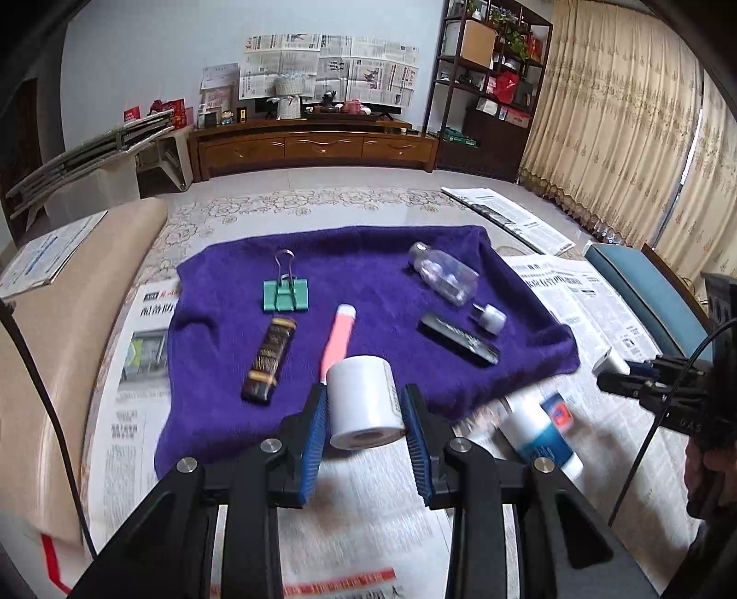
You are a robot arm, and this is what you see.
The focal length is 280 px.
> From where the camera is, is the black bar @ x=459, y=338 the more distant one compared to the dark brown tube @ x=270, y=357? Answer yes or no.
yes
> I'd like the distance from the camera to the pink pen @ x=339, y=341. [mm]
About 224 mm from the camera.
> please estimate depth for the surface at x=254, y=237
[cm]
27.9 cm, roughly.
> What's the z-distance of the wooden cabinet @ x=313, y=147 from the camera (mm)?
Approximately 1692 mm.
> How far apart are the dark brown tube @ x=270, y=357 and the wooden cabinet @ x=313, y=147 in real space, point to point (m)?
Around 1.951 m.
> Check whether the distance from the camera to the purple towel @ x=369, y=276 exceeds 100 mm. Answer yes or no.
yes
